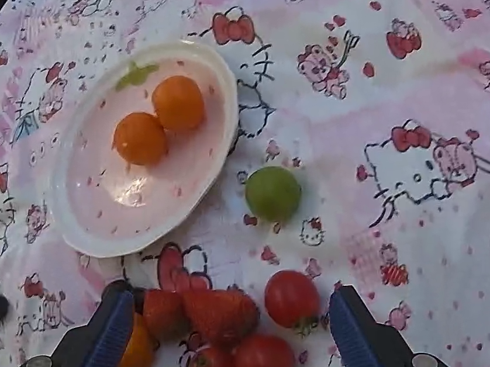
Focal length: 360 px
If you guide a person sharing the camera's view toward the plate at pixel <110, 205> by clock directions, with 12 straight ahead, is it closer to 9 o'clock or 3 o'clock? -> 9 o'clock
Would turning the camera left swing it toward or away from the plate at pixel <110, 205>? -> toward
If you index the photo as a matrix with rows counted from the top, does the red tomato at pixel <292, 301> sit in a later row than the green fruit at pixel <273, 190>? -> yes
